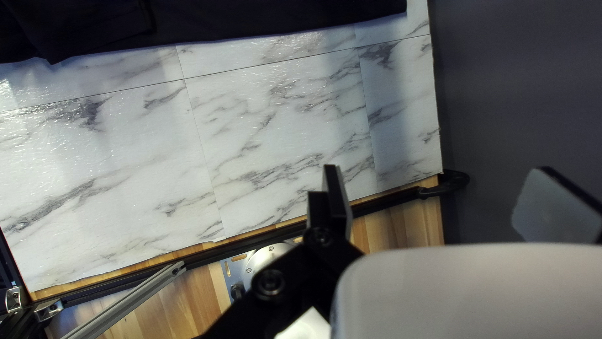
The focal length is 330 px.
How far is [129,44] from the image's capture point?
483 millimetres

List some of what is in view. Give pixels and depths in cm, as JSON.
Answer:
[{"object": "wooden strip", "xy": [401, 223], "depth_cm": 68.9}]

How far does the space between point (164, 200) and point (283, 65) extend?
0.979 ft

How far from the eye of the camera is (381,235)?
0.68 meters

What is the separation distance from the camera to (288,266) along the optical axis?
10.1 cm

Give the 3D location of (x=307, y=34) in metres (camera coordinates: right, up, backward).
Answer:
(0.028, 0.231, -0.560)

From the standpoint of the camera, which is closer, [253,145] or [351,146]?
[253,145]

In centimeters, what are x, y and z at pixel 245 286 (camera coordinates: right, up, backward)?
(-8.3, -21.0, -60.4)

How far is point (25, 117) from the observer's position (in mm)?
468

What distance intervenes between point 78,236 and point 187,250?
0.543ft

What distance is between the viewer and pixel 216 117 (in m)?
0.54

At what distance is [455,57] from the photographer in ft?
2.04

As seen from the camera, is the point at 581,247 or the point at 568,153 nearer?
the point at 581,247

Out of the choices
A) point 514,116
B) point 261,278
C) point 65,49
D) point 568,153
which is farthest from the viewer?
point 514,116

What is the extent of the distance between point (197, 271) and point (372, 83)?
461mm

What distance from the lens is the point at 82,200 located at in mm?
506

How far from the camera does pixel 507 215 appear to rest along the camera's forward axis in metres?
0.62

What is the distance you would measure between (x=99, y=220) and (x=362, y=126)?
1.551ft
